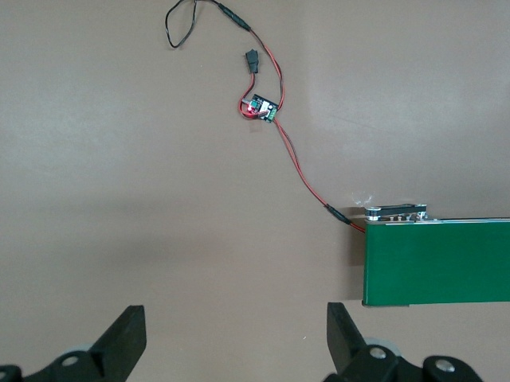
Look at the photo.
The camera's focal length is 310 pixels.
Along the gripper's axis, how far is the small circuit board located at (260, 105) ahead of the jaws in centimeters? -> 40.9cm.
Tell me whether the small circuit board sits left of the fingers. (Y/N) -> N.
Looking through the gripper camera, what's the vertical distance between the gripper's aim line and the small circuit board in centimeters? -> 18.7cm up.
